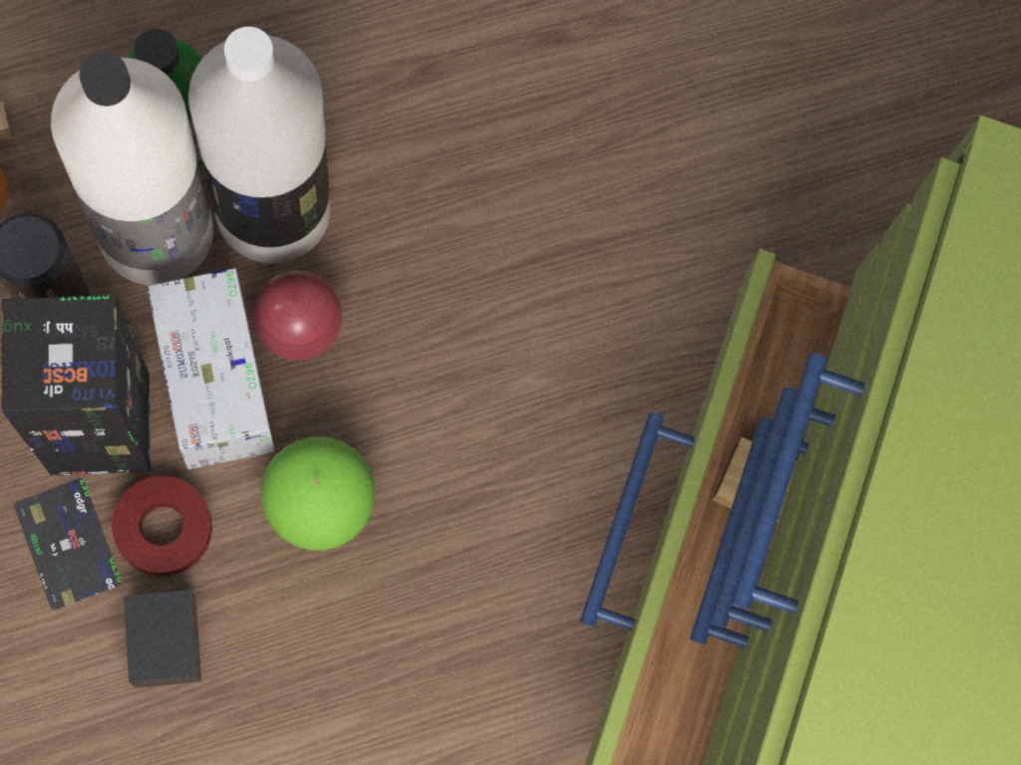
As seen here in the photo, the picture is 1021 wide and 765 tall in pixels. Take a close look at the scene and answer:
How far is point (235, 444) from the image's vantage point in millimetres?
1519

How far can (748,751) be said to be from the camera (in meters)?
1.176

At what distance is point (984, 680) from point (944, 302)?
0.212 m

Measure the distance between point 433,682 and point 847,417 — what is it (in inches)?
17.23

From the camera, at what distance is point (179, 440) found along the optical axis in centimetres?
149.4

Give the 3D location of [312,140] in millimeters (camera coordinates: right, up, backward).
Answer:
(-132, 161, -1407)

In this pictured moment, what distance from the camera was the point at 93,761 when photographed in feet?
4.949

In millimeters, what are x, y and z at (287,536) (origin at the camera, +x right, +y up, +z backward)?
(-159, -110, -1507)

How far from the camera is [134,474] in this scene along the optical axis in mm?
1560

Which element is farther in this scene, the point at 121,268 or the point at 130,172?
the point at 121,268

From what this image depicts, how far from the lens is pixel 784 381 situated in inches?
59.15

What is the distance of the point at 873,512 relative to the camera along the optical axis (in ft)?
3.770

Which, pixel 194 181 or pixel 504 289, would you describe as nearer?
pixel 194 181

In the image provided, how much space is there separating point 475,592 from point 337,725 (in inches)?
5.49

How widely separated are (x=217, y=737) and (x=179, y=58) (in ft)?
1.595

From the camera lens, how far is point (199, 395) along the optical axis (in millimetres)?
1503
